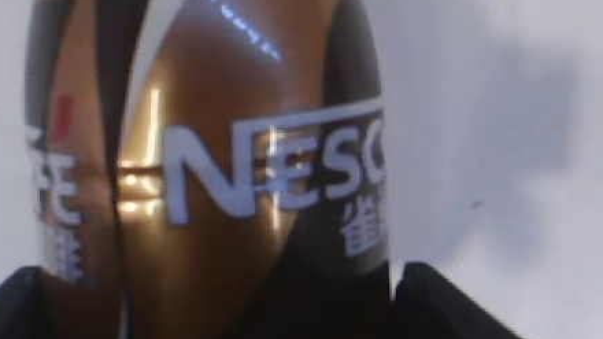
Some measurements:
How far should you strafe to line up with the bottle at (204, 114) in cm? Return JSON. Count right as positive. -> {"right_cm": -0.2}
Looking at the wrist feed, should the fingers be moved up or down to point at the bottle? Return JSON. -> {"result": "up"}
